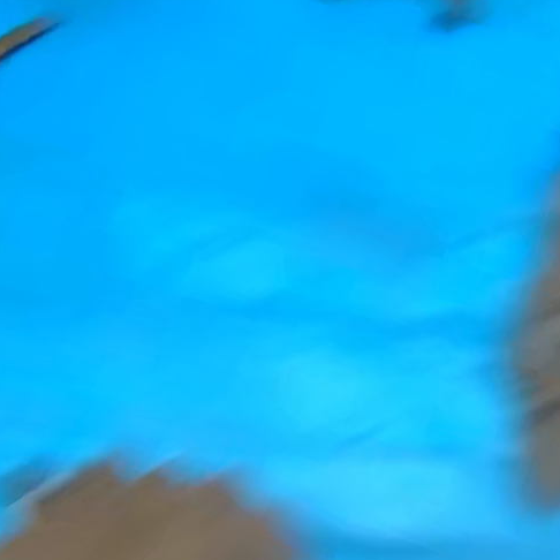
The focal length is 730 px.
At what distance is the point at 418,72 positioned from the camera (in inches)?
29.52

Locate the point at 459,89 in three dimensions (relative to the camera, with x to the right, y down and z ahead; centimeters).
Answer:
(19.2, -20.4, 75.9)

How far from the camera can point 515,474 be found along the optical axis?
0.381m

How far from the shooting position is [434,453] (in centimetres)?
40.6

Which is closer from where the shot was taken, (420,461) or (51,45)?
(420,461)

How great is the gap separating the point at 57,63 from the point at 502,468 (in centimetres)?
53.9

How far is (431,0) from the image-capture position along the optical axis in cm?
73.8

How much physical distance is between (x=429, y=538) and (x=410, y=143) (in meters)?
0.490

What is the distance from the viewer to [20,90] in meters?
0.672

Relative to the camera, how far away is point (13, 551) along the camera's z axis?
296 millimetres

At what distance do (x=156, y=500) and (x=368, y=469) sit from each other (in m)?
0.134

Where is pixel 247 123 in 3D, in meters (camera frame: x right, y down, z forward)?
(-0.028, -0.150, 0.715)

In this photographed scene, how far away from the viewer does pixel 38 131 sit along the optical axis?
628 mm

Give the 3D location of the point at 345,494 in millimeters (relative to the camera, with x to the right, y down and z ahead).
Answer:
(36, 113, 389)

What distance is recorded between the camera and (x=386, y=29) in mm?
742

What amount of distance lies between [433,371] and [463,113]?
0.413m

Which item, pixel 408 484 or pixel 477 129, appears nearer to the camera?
pixel 408 484

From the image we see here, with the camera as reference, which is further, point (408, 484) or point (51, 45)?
point (51, 45)

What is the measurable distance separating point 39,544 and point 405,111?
58.1cm

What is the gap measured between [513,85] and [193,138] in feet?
1.145

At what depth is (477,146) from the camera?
77.7 cm
